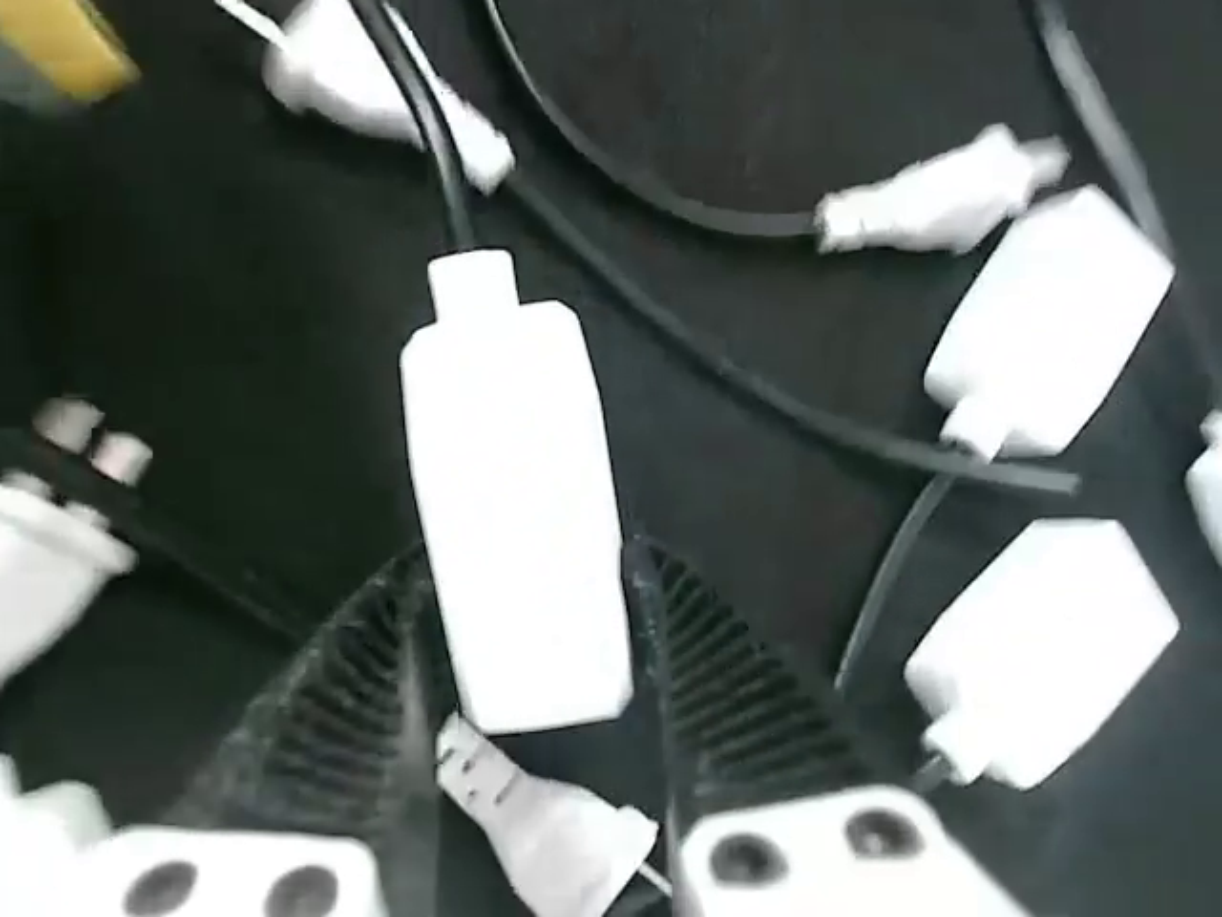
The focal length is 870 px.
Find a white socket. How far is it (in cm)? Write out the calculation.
Position in the image: (512, 497)
Opposite edges: (477, 250), (550, 728)
Span in pixels = √((550 − 477)² + (728 − 250)²) = 484 px
Real span ≈ 6.3 cm
Depth = focal length × real span / span in pixels = 870 × 6.3 / 484 = 11.3 cm
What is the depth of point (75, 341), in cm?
13.4
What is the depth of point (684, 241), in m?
0.170
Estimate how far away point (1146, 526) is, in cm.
20.3
